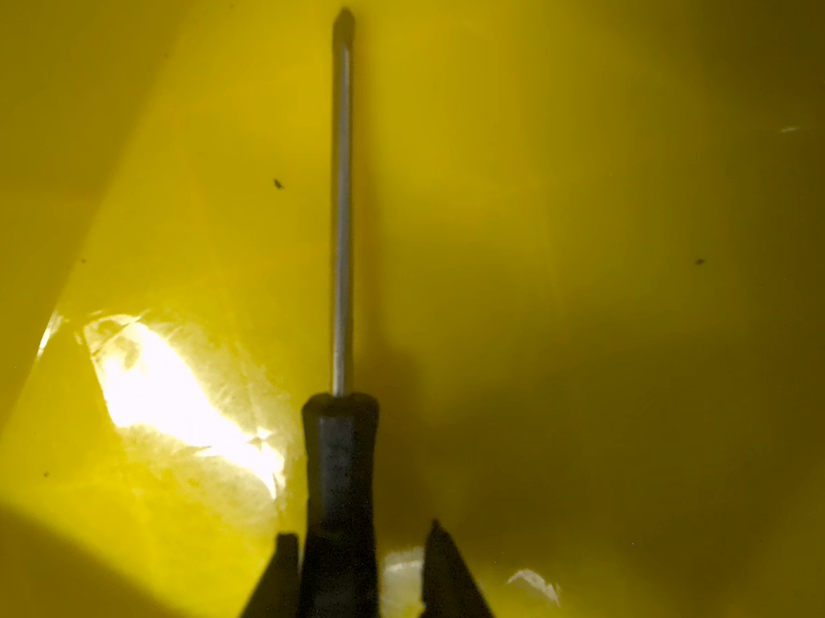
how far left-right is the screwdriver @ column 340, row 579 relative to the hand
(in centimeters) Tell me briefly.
0.7 centimeters to the left.
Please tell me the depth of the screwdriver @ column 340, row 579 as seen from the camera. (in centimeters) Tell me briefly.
About 8.2 centimeters from the camera.
